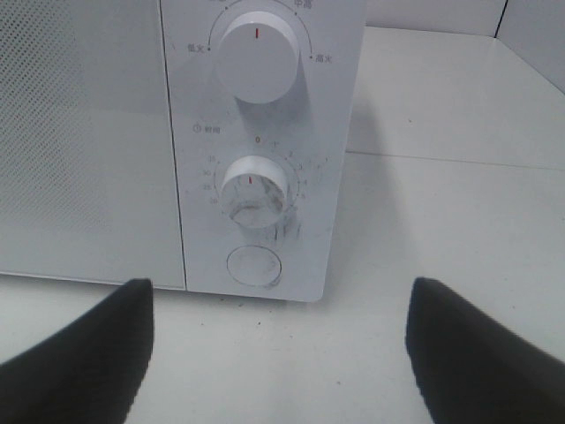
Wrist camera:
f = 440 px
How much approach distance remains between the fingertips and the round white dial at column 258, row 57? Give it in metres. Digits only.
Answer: 0.10
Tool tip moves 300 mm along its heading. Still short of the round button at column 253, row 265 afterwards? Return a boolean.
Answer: False
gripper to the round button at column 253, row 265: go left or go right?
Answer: left
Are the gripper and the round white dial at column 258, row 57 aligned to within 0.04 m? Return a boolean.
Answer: False
